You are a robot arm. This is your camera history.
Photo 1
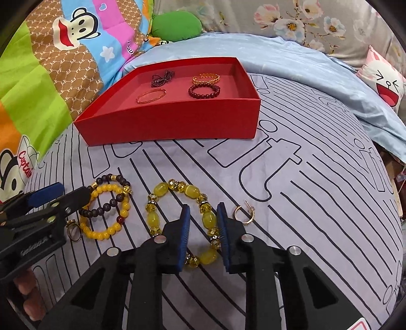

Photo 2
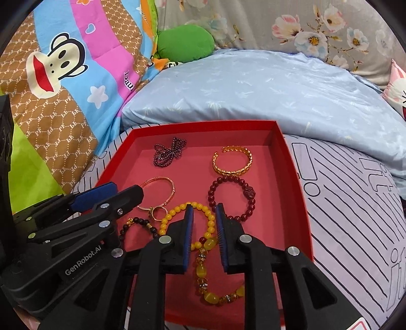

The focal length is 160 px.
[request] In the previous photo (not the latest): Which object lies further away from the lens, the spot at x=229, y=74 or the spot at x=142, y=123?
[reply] The spot at x=229, y=74
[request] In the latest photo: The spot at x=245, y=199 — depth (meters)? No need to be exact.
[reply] Around 0.18 meters
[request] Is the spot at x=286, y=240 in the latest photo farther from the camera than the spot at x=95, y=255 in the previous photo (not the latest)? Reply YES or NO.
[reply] YES
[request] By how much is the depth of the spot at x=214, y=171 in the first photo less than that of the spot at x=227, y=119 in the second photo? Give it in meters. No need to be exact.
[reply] 0.13 meters
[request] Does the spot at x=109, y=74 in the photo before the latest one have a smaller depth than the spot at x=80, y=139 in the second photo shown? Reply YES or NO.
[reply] NO
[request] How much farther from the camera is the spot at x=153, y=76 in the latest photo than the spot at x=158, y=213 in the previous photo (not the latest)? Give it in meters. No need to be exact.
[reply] 0.40 meters
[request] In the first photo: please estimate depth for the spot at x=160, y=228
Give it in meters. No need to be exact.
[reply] Around 0.12 meters
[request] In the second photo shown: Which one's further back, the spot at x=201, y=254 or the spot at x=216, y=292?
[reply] The spot at x=201, y=254
